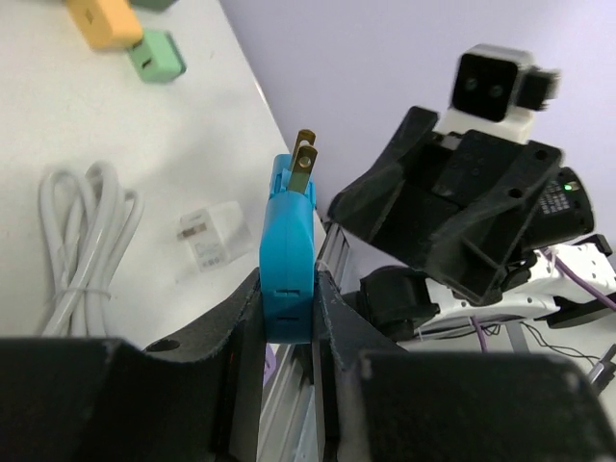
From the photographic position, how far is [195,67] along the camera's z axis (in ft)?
1.47

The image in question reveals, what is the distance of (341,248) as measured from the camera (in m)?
0.75

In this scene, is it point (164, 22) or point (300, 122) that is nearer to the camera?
point (164, 22)

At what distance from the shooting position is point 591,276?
417 millimetres

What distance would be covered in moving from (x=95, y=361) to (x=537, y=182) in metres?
0.23

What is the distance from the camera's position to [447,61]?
61.7 cm

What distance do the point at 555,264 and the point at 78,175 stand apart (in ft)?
1.45

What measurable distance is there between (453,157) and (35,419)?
10.20 inches

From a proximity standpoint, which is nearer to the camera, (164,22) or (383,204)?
(383,204)

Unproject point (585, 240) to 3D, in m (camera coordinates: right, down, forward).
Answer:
(0.352, 0.008, 0.469)

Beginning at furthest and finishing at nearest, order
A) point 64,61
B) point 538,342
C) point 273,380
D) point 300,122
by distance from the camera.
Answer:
point 538,342, point 300,122, point 273,380, point 64,61

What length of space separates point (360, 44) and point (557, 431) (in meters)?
0.69

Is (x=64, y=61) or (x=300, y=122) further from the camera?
(x=300, y=122)

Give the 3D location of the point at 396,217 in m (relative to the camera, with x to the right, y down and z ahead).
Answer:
(0.061, -0.011, 0.258)

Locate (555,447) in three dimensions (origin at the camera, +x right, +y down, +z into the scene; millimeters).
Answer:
(19, 17, 29)

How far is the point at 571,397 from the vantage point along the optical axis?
0.102ft

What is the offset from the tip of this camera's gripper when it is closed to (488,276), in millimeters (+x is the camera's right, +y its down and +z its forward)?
(112, 8, 70)

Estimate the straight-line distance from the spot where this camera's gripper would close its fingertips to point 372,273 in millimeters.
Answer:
357

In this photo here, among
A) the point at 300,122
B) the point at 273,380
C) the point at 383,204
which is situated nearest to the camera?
the point at 383,204

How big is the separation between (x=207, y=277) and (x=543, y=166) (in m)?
0.27

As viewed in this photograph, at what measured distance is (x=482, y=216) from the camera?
193 millimetres

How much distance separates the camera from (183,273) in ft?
1.03

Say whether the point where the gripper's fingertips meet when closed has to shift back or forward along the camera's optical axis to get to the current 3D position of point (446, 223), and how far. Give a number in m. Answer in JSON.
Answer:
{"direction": "forward", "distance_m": 0.034}

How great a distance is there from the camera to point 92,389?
3.7 centimetres

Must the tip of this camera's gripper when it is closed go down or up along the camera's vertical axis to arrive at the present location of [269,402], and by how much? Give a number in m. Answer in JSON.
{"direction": "down", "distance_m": 0.146}

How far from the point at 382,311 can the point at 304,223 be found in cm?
36.5

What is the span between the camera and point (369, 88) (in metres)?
0.66
